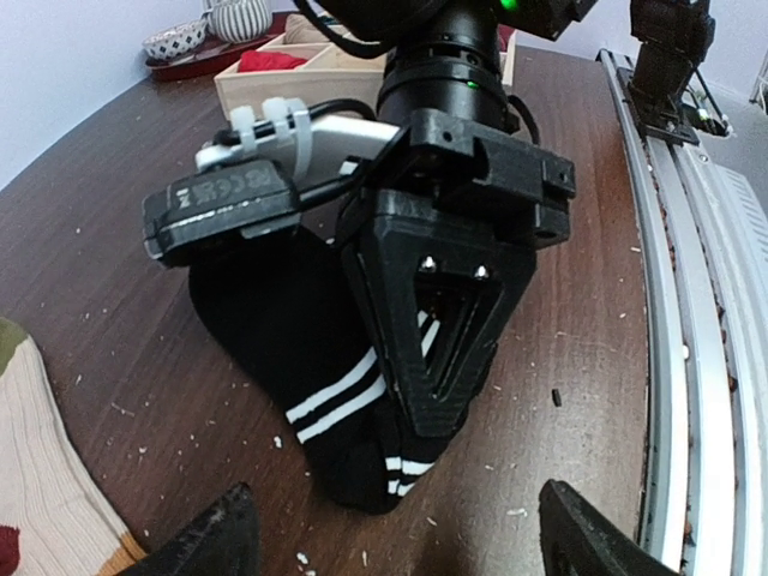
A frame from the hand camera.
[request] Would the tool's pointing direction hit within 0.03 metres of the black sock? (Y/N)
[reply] N
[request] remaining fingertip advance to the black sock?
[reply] 0.108 metres
